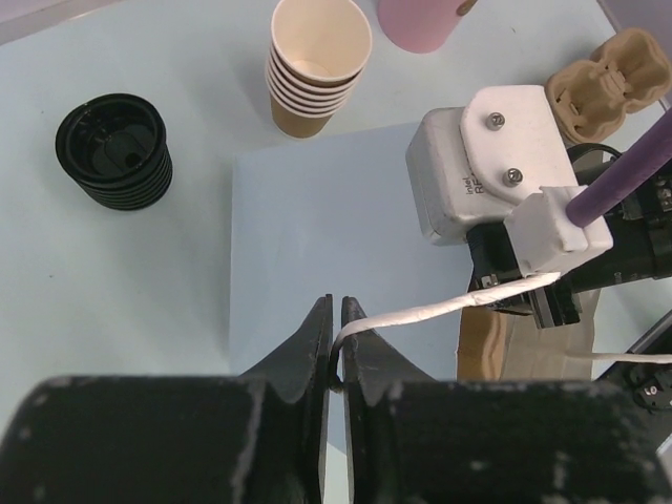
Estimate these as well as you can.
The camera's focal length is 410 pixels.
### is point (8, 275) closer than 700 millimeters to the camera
yep

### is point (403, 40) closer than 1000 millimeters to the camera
yep

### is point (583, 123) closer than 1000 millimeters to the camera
yep

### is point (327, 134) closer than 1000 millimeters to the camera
yep

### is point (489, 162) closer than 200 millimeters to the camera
yep

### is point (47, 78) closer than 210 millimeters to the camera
nope

